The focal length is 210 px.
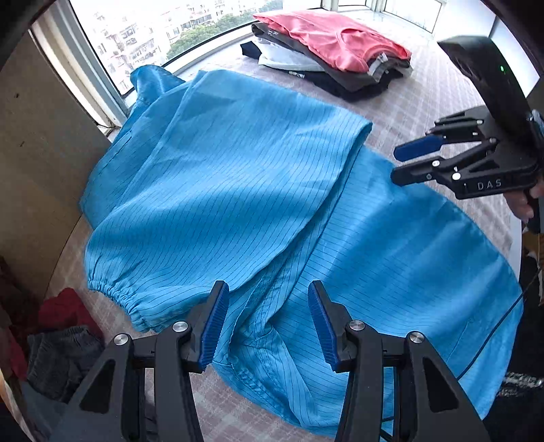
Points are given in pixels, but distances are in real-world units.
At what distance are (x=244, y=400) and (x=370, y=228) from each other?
18.2 cm

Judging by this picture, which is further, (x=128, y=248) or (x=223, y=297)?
(x=128, y=248)

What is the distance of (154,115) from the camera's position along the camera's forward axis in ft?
0.65

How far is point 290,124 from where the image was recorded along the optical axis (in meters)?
0.18

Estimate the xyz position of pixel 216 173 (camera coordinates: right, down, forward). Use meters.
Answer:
(-0.045, -0.047, 0.172)

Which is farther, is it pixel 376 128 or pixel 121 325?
pixel 376 128

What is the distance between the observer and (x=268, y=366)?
129mm

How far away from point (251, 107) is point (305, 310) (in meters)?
0.20

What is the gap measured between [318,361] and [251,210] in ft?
0.42

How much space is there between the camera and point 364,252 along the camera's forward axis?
0.16 m

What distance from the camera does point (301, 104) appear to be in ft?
0.61

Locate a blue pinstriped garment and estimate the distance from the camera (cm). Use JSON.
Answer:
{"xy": [238, 190], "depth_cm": 15.5}

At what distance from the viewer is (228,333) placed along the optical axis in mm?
133

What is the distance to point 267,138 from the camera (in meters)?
0.18

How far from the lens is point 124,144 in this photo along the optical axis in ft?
0.63

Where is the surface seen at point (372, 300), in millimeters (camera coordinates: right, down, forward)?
(84, 58, 149)

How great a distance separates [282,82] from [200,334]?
303 mm

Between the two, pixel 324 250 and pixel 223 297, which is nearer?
pixel 223 297

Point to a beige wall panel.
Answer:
[34,170]
